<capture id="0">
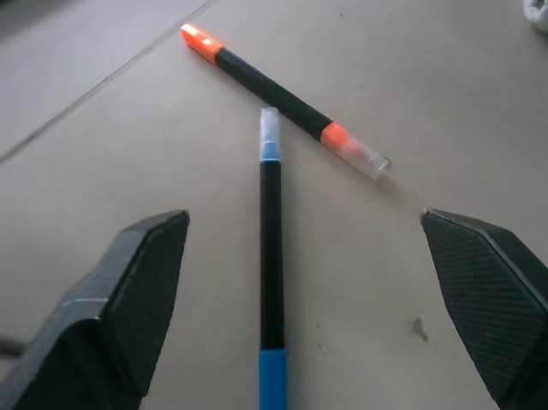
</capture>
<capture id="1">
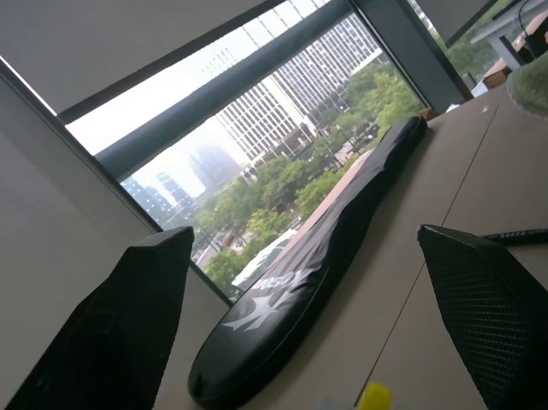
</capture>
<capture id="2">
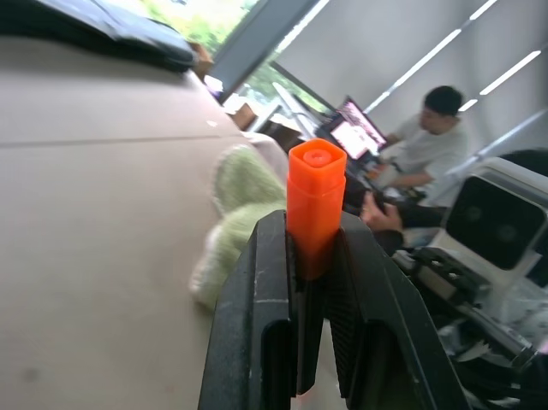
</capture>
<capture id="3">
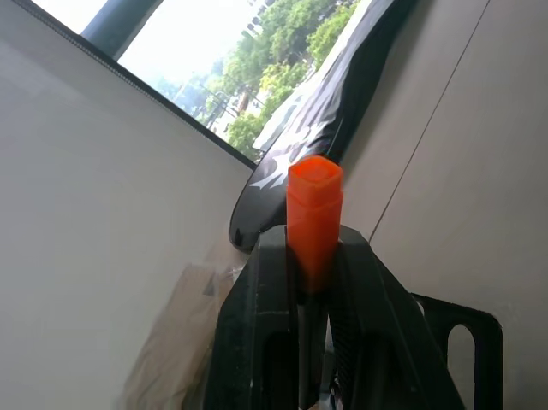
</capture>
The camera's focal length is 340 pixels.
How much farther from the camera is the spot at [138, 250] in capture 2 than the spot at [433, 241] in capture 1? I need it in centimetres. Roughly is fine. 17
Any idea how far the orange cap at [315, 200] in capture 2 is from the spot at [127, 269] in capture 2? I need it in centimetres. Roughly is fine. 21
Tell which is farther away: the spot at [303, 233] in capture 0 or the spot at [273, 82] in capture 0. spot at [273, 82] in capture 0
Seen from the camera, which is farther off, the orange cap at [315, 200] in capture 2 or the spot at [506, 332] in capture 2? spot at [506, 332] in capture 2
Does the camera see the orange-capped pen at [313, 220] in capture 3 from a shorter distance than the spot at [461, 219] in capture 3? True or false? True.
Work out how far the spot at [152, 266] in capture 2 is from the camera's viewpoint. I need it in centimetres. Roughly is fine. 27
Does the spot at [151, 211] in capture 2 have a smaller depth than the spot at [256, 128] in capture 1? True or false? True.
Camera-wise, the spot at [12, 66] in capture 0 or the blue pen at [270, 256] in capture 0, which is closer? blue pen at [270, 256] in capture 0
